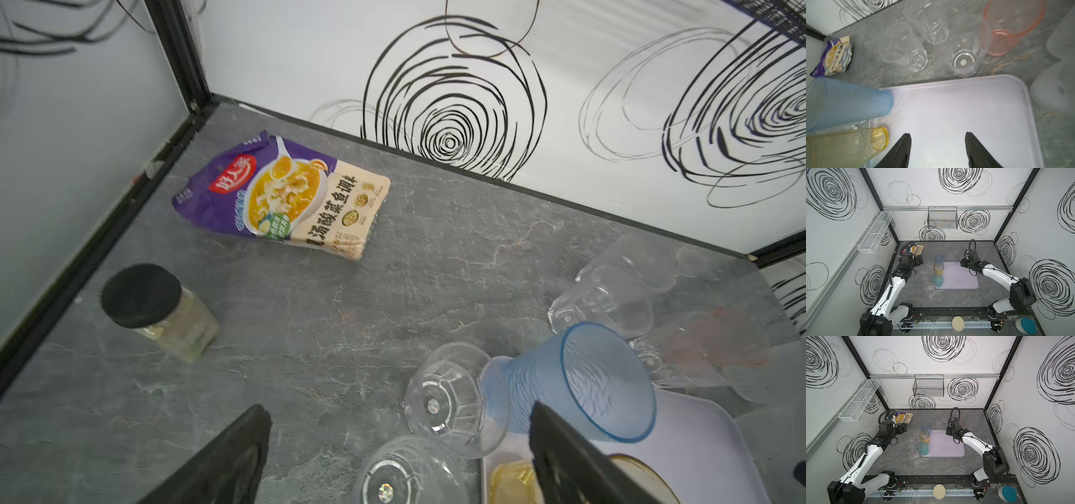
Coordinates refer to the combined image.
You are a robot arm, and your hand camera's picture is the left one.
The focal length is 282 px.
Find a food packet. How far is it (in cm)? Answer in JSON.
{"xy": [284, 197], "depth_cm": 36.8}
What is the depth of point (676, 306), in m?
0.489
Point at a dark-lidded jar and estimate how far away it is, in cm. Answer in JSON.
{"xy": [148, 304], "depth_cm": 19.7}
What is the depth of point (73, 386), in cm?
24.6
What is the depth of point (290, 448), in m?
0.264
